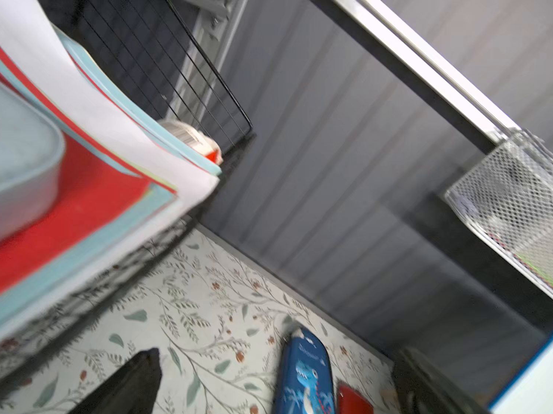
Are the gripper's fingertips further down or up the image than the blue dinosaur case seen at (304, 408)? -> up
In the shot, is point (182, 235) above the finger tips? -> yes
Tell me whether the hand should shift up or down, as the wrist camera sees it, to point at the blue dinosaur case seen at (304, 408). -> down
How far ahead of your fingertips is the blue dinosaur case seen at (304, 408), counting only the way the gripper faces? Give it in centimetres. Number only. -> 15.7
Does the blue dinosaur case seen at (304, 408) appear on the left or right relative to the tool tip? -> right
